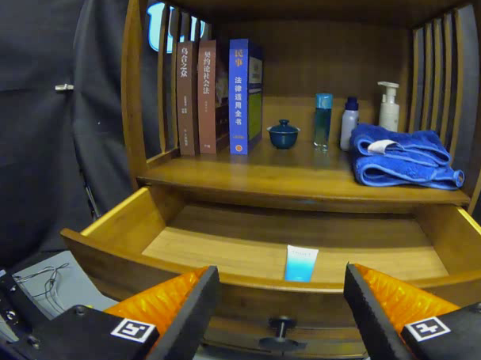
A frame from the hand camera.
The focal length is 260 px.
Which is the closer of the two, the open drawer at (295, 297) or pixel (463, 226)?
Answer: the open drawer at (295, 297)
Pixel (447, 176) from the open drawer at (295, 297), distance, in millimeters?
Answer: roughly 341mm
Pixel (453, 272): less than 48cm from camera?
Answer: yes
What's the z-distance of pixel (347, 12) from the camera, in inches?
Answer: roughly 16.4in
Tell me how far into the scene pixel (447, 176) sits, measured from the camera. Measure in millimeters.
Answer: roughly 323mm
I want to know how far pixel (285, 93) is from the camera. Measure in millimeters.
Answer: roughly 648mm
